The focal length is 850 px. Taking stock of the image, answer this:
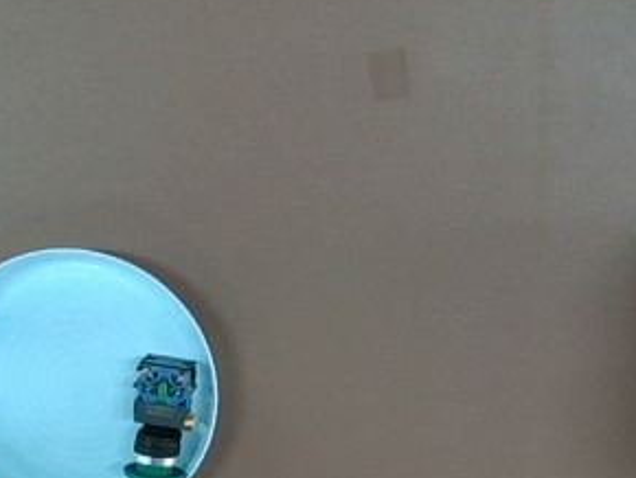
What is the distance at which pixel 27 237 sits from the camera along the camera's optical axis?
54.8 centimetres

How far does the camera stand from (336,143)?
538 millimetres

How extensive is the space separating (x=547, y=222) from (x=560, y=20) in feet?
0.40

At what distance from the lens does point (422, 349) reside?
0.55m

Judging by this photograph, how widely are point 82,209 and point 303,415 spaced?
7.64 inches

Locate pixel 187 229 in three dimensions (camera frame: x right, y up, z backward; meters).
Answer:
(-0.083, 0.005, -0.545)

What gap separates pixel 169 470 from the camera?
53.2 centimetres

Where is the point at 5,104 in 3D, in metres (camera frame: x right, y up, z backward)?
(-0.194, 0.083, -0.542)

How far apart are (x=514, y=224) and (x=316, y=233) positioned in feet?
0.41

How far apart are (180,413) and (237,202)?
0.14 metres

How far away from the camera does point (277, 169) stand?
54.1 cm

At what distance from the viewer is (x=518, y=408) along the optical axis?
54.8 centimetres

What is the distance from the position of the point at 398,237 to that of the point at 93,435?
0.24 meters

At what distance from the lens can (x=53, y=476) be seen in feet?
1.82

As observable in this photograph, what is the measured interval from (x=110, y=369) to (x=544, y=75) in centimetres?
33.2

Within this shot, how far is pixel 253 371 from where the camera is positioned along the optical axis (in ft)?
1.81

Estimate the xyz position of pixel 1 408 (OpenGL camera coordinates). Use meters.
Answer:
(-0.209, -0.112, -0.553)

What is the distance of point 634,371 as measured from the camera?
21.44 inches
